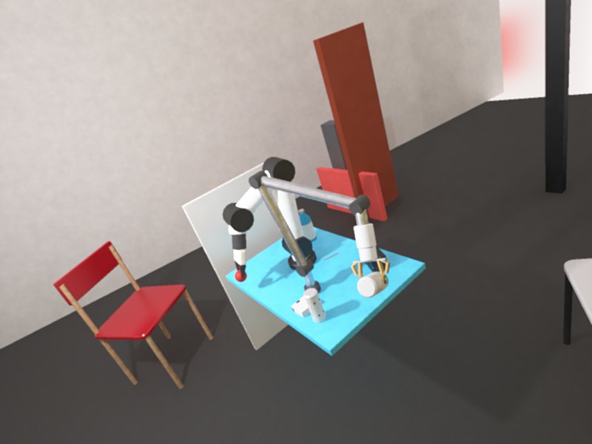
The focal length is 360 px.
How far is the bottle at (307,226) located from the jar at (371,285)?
0.73m
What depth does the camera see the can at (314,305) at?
About 1.32m.
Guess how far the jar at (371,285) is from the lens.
About 1.18m.
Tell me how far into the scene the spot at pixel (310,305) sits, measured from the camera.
1.33m from the camera.
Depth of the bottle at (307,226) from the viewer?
1.87m, roughly.
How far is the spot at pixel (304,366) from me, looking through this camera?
It's roughly 2.01m from the lens.
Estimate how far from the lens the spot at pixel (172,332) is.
The camera is 2.66m from the spot at pixel (172,332).
